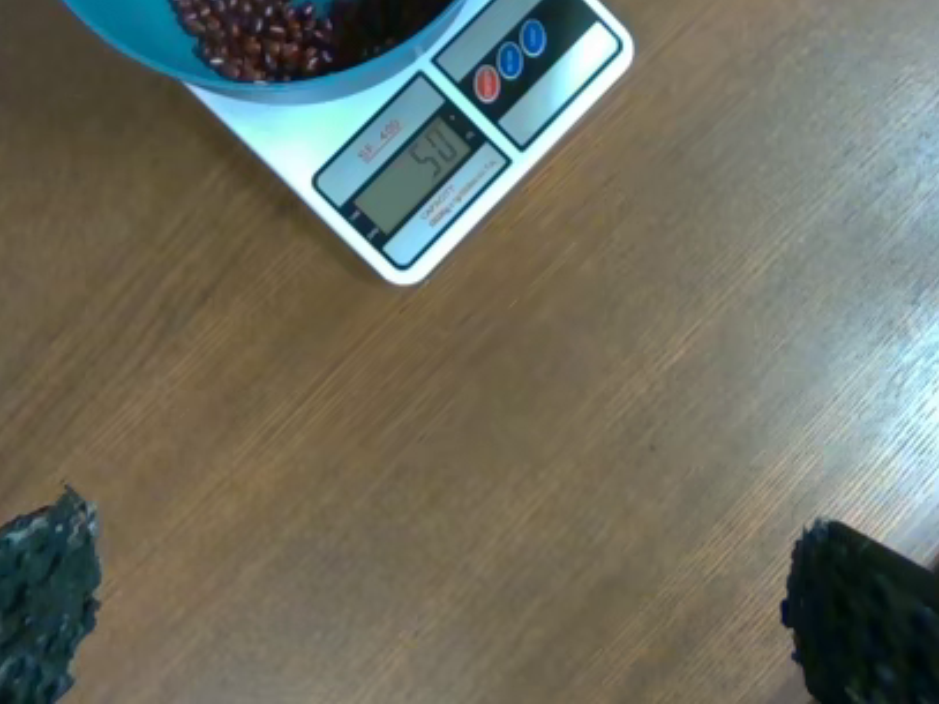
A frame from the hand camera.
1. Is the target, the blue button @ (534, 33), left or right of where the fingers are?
Right
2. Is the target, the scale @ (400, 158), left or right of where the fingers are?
Left
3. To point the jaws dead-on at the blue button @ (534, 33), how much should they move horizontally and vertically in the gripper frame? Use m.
0.034 m right and 0.029 m up
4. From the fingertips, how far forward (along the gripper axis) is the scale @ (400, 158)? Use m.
About 0.240 m
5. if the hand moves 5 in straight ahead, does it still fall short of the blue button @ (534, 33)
Yes
